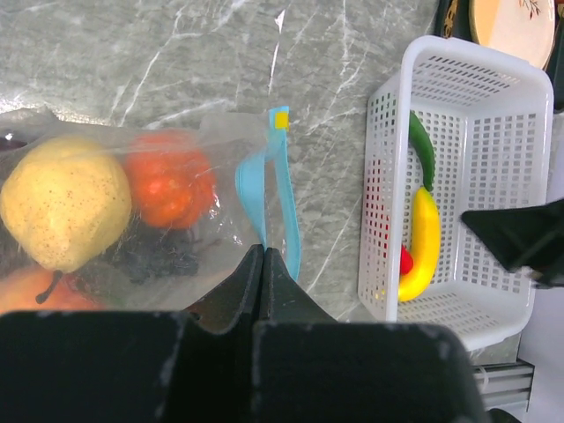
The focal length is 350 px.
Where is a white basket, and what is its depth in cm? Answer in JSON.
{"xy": [482, 103], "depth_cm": 49.1}
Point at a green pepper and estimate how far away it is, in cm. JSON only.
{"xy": [419, 140], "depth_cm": 45.4}
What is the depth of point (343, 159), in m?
0.44
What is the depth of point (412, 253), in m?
0.48
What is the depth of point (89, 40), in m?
0.31
